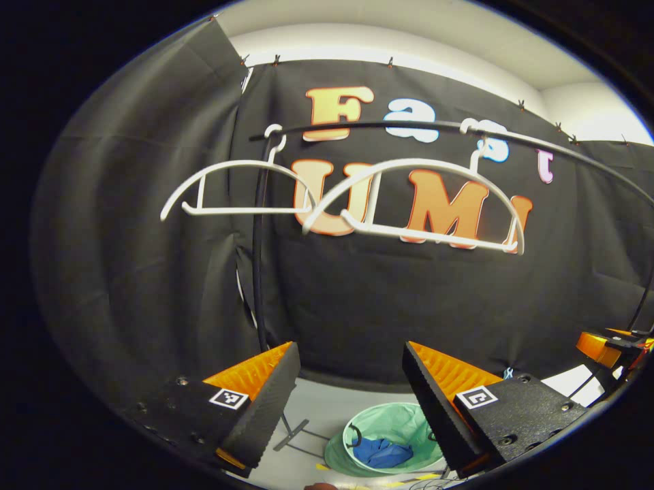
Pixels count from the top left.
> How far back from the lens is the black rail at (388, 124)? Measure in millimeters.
257 millimeters
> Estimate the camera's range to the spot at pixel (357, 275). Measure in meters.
0.819 meters
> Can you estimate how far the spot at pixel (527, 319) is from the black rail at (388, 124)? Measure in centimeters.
129.5 centimeters
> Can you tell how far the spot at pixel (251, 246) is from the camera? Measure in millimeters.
816 millimeters
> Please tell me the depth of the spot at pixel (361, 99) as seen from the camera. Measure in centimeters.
66.3 centimeters
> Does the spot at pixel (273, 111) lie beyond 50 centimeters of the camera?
yes
